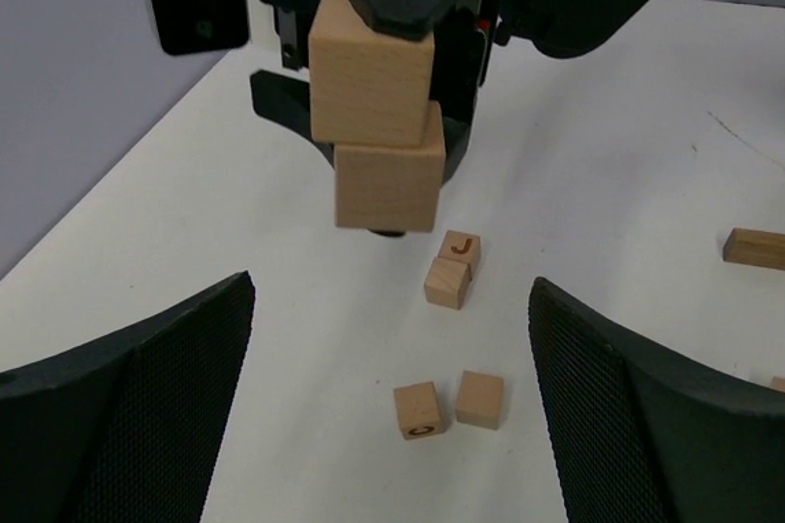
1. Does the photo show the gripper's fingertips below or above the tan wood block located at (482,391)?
above
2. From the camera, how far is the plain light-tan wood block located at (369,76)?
about 13.4 centimeters
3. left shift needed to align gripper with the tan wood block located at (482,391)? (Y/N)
N
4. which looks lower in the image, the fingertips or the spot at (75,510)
the spot at (75,510)
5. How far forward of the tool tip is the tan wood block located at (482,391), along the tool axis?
about 6.9 centimeters
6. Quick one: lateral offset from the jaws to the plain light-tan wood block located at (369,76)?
left: 0.4 centimeters
